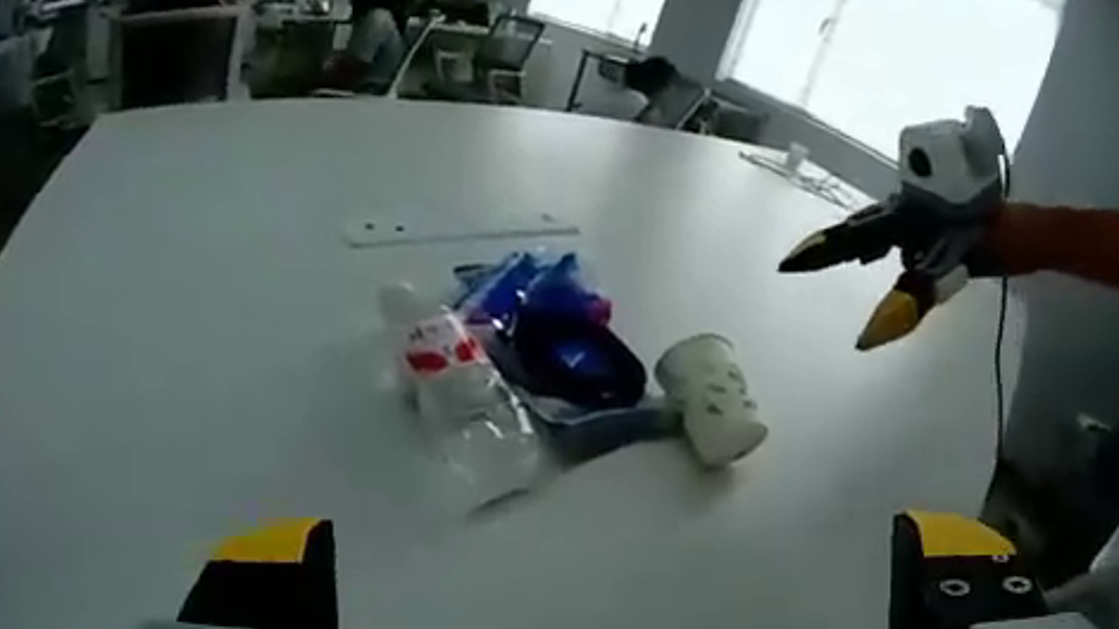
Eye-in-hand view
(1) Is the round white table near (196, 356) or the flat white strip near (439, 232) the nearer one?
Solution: The round white table, I think.
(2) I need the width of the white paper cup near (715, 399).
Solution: roughly 0.055 m
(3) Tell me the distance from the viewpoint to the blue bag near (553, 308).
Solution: The camera is 0.407 m from the blue bag near (553, 308).
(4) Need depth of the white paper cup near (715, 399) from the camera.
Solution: Approximately 0.343 m.
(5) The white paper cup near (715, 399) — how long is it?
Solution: Roughly 0.097 m.
